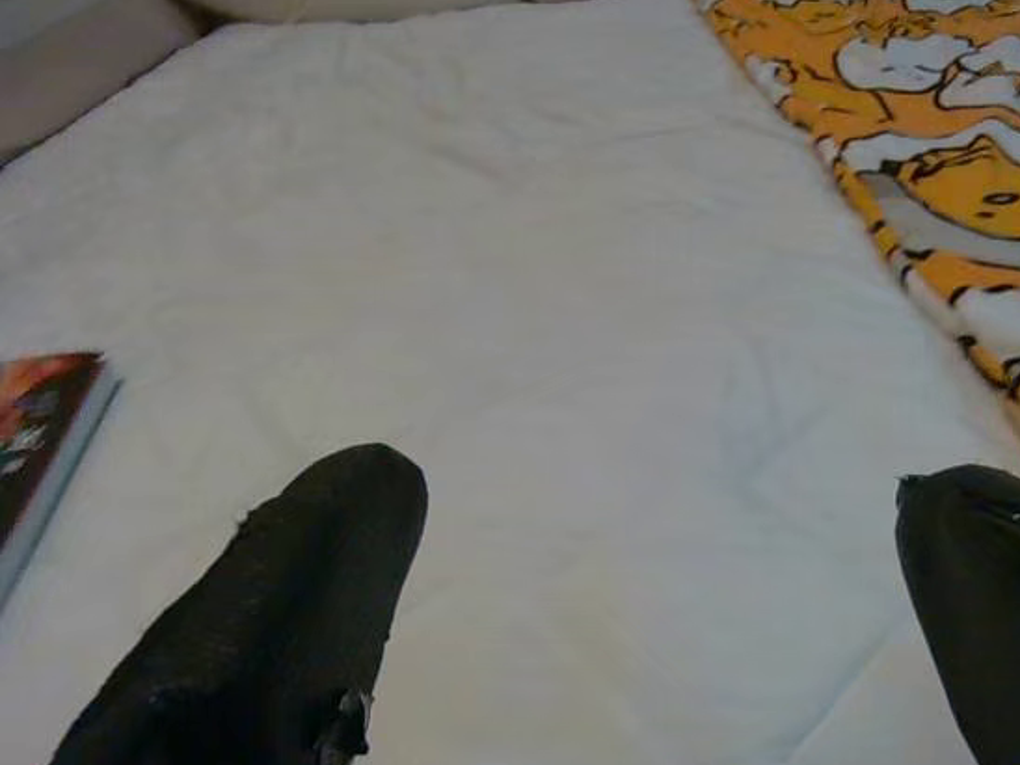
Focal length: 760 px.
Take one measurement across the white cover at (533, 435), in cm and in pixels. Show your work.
True size ≈ 46.8 cm
Endpoints: (99, 435), (1013, 435)
Size in the image = 1013 − 99 = 914 px
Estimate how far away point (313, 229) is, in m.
0.571
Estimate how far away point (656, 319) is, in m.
0.454
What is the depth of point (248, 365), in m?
0.443
